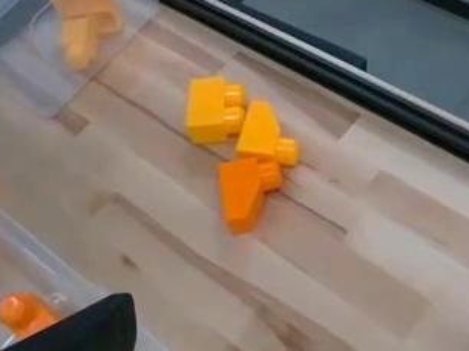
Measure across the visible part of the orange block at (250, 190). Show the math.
Real size ≈ 6.9 cm
Endpoints: (250, 158), (250, 230)
Size in the image = 230 - 158 = 72 px
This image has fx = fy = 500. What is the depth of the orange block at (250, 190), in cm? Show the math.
Distance from the camera = focal length * real size / size in the image = 500 * 6.9 / 72 = 47.9 cm
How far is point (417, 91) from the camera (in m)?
1.579
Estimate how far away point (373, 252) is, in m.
0.454
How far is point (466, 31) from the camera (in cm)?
167.1
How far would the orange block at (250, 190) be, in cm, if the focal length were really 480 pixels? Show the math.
Distance from the camera = focal length * real size / size in the image = 480 * 6.9 / 72 = 46.0 cm
